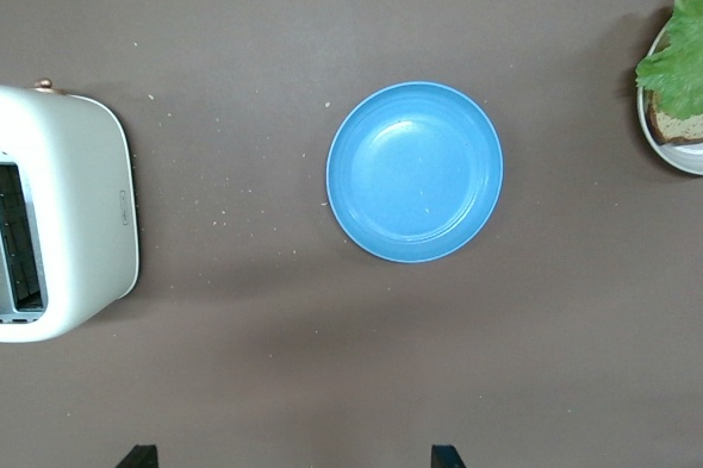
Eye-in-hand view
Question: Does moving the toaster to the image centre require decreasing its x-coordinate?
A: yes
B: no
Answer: B: no

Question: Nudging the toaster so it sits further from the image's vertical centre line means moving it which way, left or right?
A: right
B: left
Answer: B: left

